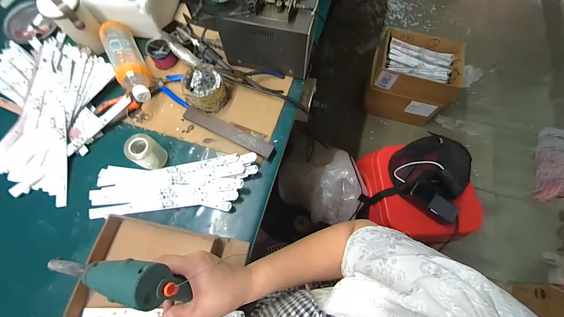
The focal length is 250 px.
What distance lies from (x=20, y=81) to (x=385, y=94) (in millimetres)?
1285

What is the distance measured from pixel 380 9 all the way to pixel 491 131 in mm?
1047

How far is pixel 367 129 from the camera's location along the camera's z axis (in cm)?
132.1

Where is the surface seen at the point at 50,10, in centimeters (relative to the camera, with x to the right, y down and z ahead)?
(-46.6, -29.7, 50.3)

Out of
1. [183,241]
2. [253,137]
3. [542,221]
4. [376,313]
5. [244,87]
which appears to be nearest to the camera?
[376,313]

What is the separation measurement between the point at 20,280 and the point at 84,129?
0.967 ft

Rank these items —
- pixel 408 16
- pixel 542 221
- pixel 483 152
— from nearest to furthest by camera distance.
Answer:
pixel 542 221
pixel 483 152
pixel 408 16

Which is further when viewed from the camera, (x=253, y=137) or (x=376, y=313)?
(x=253, y=137)

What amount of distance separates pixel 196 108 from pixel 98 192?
0.253 meters

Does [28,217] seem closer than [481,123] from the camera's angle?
Yes

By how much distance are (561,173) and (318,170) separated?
3.897 ft

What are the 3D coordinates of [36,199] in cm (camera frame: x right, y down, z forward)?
(-48.2, 8.0, 49.0)

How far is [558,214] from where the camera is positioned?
40.26 inches

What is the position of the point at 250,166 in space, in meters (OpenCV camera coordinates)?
(-0.061, 0.015, 0.487)

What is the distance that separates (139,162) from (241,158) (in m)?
0.191

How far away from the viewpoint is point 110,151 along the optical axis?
534 mm

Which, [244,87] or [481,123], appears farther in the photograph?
[481,123]

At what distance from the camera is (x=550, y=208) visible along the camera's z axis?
1.050 metres

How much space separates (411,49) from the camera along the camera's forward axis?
46.21 inches

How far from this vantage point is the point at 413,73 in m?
1.132

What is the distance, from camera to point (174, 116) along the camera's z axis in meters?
0.548

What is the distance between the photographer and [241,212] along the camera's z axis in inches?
18.77

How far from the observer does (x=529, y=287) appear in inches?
35.47
